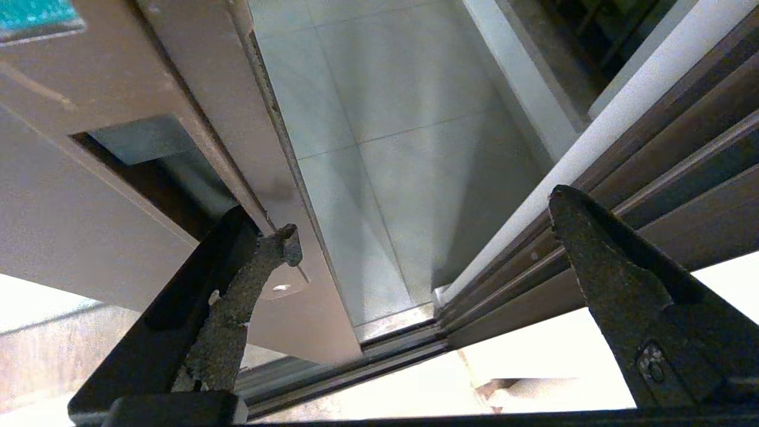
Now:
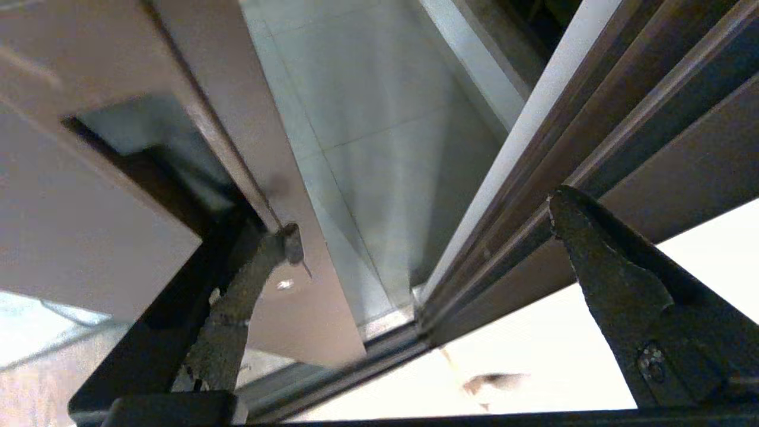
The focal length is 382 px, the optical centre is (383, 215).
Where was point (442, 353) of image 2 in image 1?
[459, 355]
